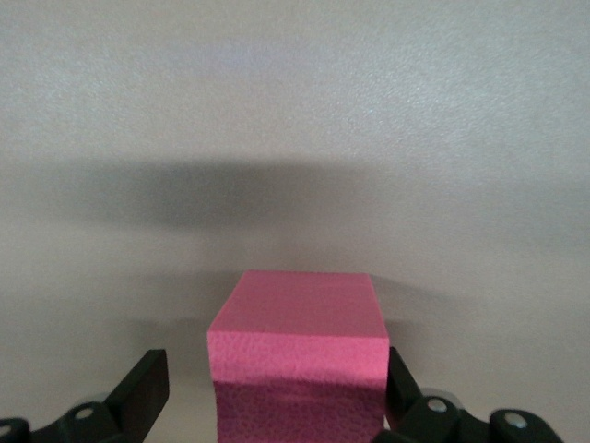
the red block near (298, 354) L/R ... right
